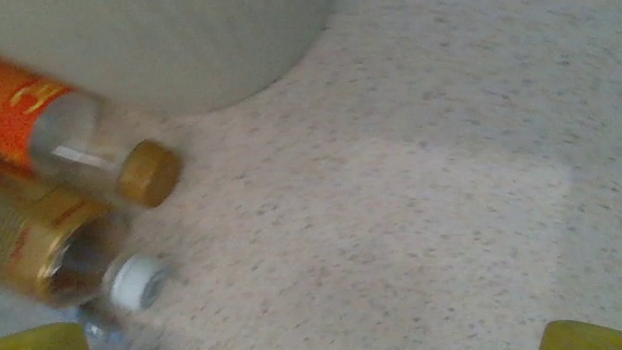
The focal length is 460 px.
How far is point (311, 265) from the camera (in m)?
0.280
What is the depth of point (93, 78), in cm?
20.9
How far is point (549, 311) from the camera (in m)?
0.258
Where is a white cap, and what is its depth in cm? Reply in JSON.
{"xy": [142, 276], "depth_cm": 24.7}
